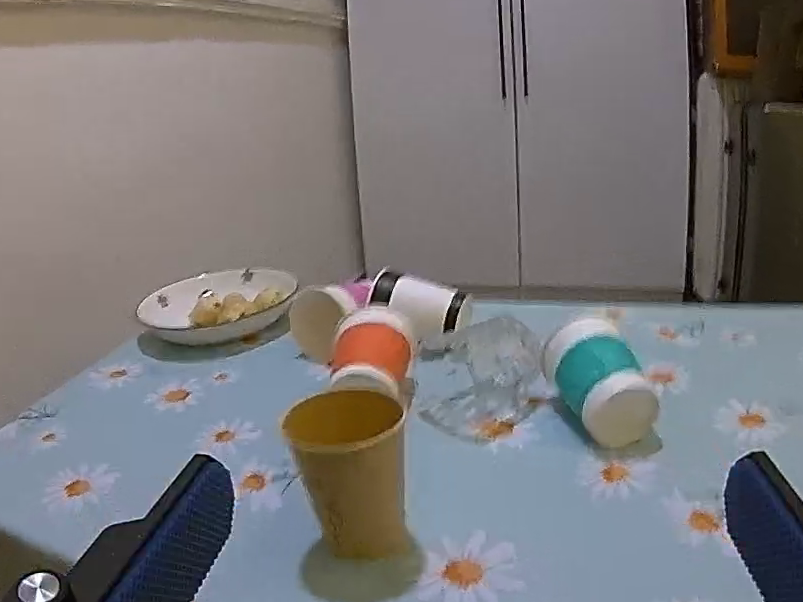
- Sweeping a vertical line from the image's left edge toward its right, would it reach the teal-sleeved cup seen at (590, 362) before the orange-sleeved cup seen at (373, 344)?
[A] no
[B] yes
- A
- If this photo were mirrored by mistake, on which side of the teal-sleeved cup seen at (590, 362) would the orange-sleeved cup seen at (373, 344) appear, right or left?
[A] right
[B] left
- A
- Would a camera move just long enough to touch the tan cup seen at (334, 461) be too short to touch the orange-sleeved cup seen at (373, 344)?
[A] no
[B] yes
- B
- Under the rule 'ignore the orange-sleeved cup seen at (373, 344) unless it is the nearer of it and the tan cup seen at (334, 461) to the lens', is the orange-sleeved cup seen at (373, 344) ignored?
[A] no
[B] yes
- B
